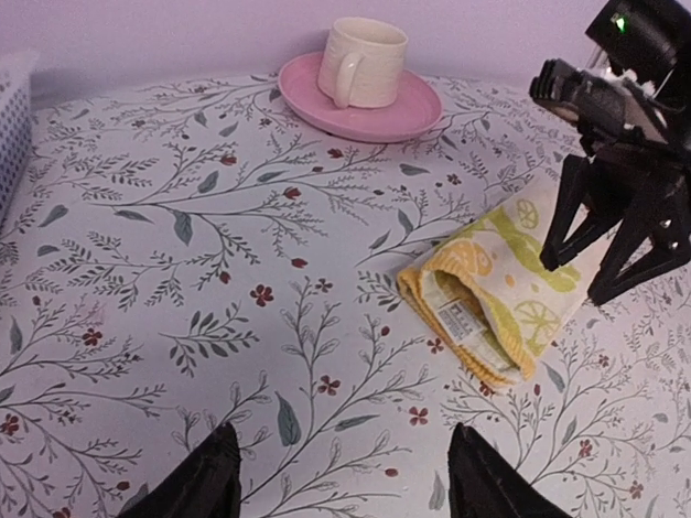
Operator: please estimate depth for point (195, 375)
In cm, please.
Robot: 21.9
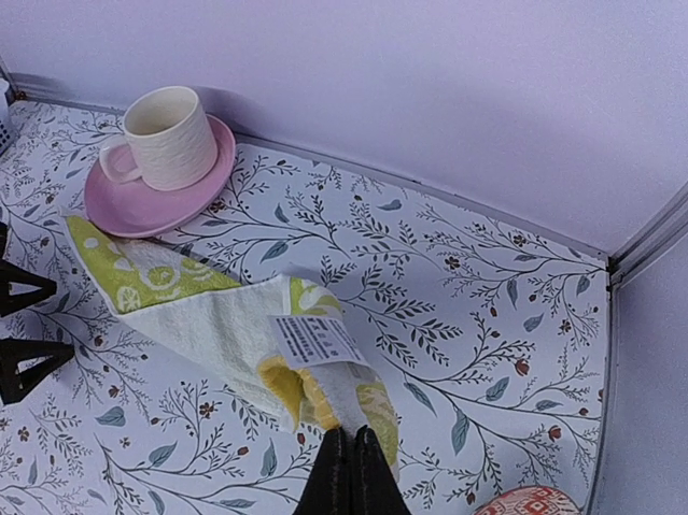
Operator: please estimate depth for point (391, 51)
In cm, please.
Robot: 29.9
